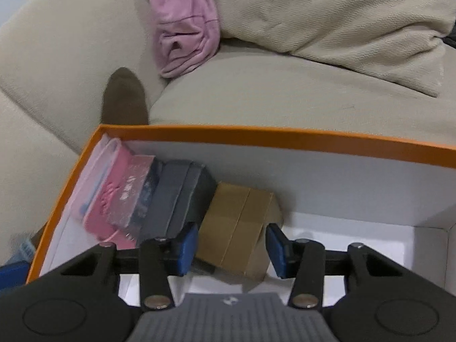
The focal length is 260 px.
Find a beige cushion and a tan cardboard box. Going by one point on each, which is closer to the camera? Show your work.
Beige cushion: pixel (371, 9), depth ≈ 21.0 cm
Tan cardboard box: pixel (231, 232), depth ≈ 16.2 cm
Comparison: 16.2 < 21.0
Closer to the camera: tan cardboard box
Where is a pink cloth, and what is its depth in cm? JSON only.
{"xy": [186, 29], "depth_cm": 32.2}
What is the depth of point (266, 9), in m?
0.272
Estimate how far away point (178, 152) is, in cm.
17.4
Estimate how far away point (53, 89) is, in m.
0.295
